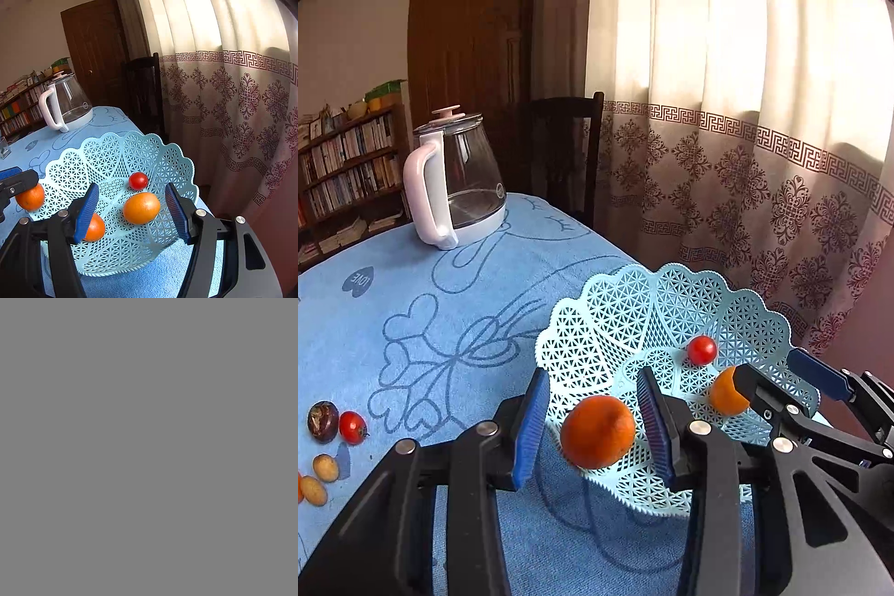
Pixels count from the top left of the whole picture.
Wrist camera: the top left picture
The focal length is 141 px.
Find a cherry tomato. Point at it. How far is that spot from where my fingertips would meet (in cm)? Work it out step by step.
Where the fingertips would meet: pixel (131, 188), depth ≈ 12.9 cm
Cherry tomato: pixel (138, 180), depth ≈ 19.3 cm
Forward = object depth − fingertip depth = 19.3 − 12.9 = 6.4 cm
Right of the fingertips ≈ 1.0 cm
Down from the fingertips ≈ 0.6 cm
Distance = √(forward² + right² + down²) = √(6.4² + 1.0² + 0.6²) = 6.5 cm
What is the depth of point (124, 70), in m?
1.218
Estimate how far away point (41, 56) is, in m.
1.378
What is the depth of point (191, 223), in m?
0.068
